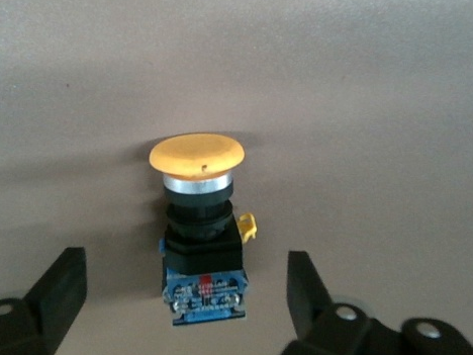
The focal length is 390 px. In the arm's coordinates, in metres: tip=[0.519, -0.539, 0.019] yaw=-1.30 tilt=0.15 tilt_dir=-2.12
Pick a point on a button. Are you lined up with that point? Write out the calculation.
Button: at (198, 215)
Spot straight below the gripper: (186, 276)
Error right in the image ≈ 0.007 m
Error up in the image ≈ 0.027 m
Image right, in the arm's axes = (cos(yaw), sin(yaw)) = (cos(-1.30), sin(-1.30)) = (0.267, -0.964)
Image up, in the arm's axes = (-sin(yaw), cos(yaw)) = (0.964, 0.267)
Move = error right * image right + error up * image up = 0.007 * (0.267, -0.964) + 0.027 * (0.964, 0.267) = (0.028, 0.000) m
Target = tip + move = (0.519, -0.539) + (0.028, 0.000) = (0.547, -0.539) m
Length of the move = sqrt(0.028^2 + 0.000^2) = 0.028 m
Lined up (within 0.02 m)? 0.028 >= 0.02, so no
